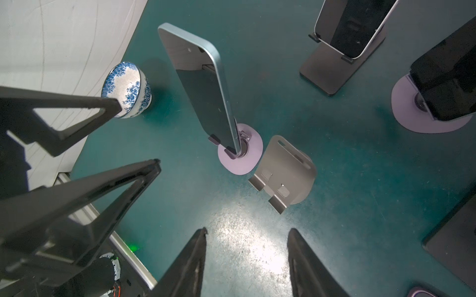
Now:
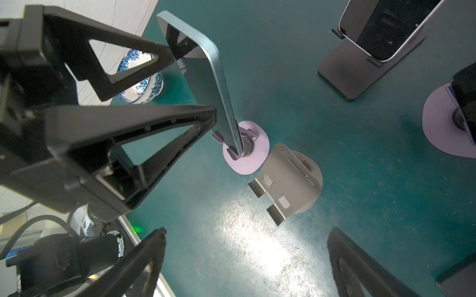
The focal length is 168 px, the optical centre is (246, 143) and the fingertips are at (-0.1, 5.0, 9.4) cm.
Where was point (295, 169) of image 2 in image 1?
[292, 158]
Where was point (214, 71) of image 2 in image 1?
[217, 72]
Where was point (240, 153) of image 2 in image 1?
[238, 151]
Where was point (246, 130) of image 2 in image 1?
[239, 131]
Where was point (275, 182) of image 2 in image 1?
[274, 174]
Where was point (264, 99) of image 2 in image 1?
[253, 102]
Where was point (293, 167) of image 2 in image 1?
[290, 156]
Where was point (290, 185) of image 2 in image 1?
[289, 173]
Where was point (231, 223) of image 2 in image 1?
[232, 224]
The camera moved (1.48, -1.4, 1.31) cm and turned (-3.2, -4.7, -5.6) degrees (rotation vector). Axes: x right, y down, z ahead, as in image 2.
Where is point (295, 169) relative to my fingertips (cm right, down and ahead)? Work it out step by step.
Same point in image 1: (292, 158)
Lens distortion: small
Corrected for the turn = (292, 158) rotated by (3.2, 4.7, 5.6) degrees = (306, 154)
Parallax in y = 154 − 169 = -15 px
Pixels from centre = 154 − 143 = 11 px
Depth = (focal length × move down − pixels from centre × move ahead) / parallax = (168 × (-1.4) − 11 × 1.31) / (-15) = (-235.2 − 14.41) / (-15) = -249.61 / (-15) = 16.6 cm
Right of the camera ≈ 4.8 cm
Down from the camera ≈ 2.4 cm
Offset = (right, down, depth) − fingertips = (4.8, 2.4, 16.6) − (-0.1, 5.0, 9.4) = (4.9, -2.6, 7.2) cm
Between the fingers? no
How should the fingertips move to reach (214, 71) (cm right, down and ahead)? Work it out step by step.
Same point in image 1: (217, 72)
Lens distortion: small
Corrected for the turn = (217, 72) rotated by (3.2, 4.7, 5.6) degrees = (238, 60)
Parallax in x = 238 − 214 = 24 px
Pixels from centre = 238 − 246 = -8 px
Depth = (focal length × move right − pixels from centre × move ahead) / parallax = (168 × 1.48 − (-8) × 1.31) / 24 = (248.64 − (-10.48)) / 24 = 259.12 / 24 = 10.8 cm
Right of the camera ≈ -2.0 cm
Down from the camera ≈ -4.4 cm
Offset = (right, down, depth) − fingertips = (-2.0, -4.4, 10.8) − (-0.1, 5.0, 9.4) = (-1.9, -9.4, 1.4) cm
Between the fingers? no
